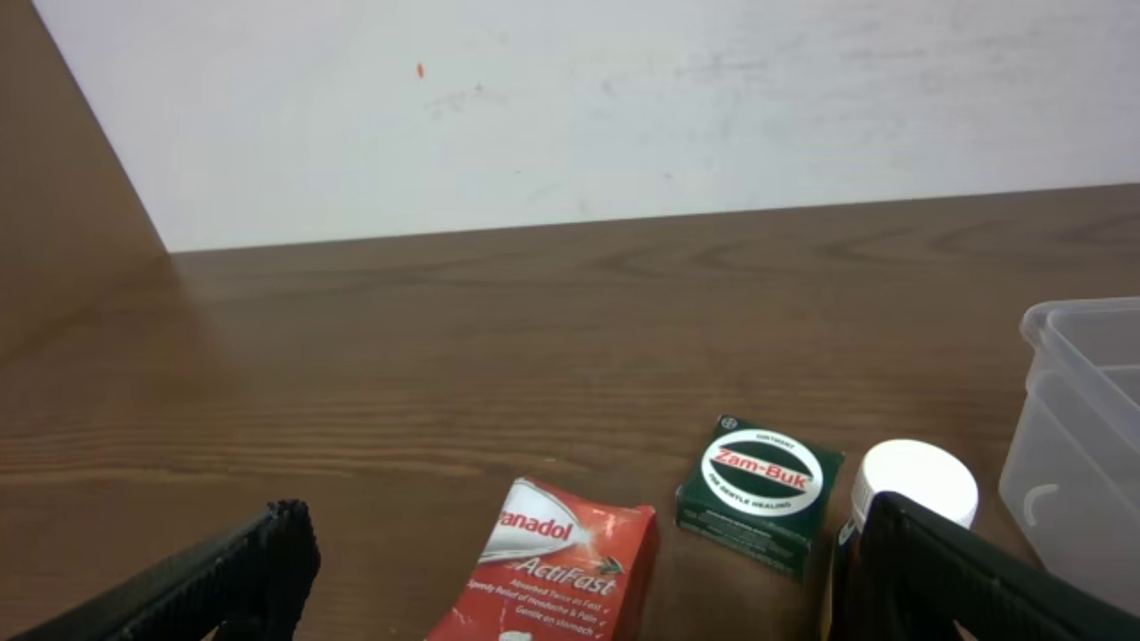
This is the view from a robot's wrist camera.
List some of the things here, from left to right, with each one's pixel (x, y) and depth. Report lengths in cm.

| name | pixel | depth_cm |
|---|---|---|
| small green box | [759, 492] | 26.7 |
| bottle with white cap | [927, 474] | 15.9 |
| clear plastic container | [1071, 476] | 22.2 |

